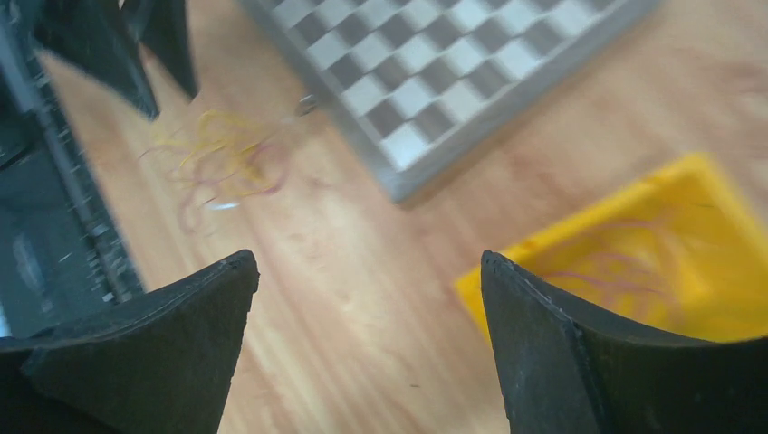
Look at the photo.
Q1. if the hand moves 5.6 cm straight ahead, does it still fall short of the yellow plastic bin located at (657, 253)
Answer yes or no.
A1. Yes

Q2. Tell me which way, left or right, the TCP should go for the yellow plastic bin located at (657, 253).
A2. Right

